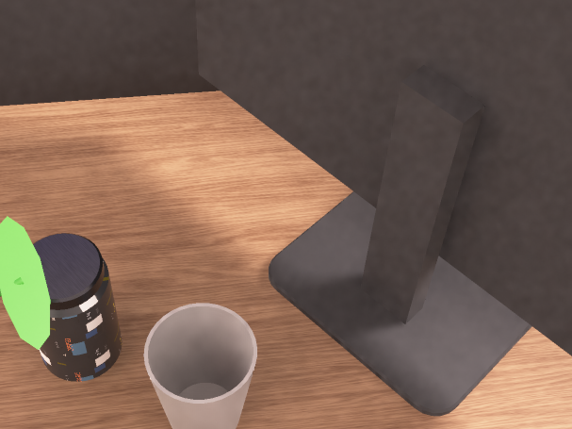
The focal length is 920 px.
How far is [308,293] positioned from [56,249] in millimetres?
245

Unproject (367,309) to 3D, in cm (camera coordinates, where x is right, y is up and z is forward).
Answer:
(7.5, -8.8, 84.7)

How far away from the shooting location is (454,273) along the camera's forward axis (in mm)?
876

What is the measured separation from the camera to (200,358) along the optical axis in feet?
2.547

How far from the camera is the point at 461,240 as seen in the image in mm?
750

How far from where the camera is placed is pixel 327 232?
899 millimetres

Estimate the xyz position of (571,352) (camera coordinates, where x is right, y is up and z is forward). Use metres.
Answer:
(0.227, -0.109, 0.729)

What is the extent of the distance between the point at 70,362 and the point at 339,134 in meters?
0.298

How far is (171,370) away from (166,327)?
5.6 centimetres

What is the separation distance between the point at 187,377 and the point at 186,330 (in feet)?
0.212

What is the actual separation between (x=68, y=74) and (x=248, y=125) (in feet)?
0.832

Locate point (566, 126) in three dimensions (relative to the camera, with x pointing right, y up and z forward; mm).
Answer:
(183, 57, 595)

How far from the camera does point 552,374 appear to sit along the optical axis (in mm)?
826

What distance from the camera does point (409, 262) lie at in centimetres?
77.4

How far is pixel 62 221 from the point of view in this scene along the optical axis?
905 mm

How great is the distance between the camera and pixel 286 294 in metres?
0.856

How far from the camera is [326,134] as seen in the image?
2.633 ft
